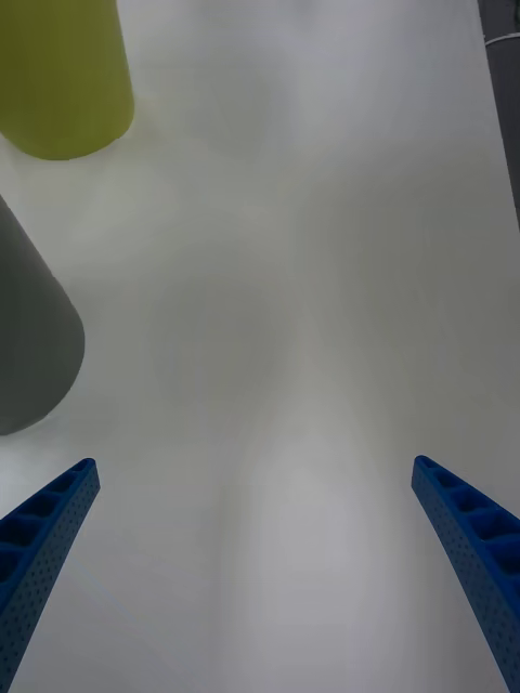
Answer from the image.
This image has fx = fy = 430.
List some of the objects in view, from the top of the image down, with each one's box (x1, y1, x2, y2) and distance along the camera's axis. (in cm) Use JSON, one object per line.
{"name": "yellow-green cup", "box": [0, 0, 134, 159], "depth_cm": 41.0}
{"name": "gray cup", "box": [0, 197, 84, 435], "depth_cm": 32.3}

